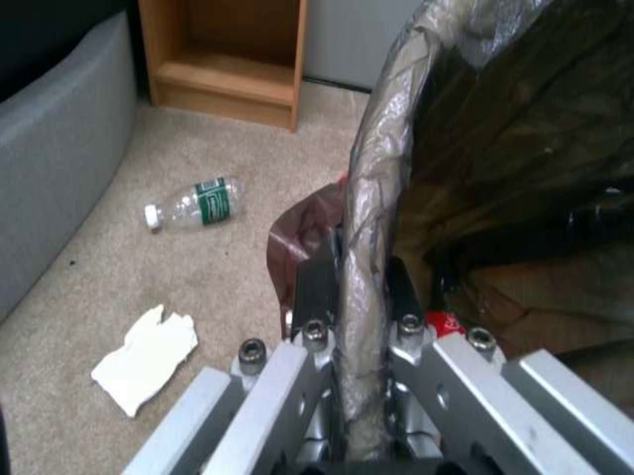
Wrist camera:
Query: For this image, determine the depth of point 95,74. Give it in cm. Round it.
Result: 56cm
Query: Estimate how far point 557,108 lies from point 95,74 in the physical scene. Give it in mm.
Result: 669mm
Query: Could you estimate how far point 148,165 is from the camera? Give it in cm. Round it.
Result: 70cm
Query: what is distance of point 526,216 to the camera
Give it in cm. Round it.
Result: 18cm
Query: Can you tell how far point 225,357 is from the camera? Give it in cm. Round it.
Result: 47cm
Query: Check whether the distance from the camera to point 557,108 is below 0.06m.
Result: nope
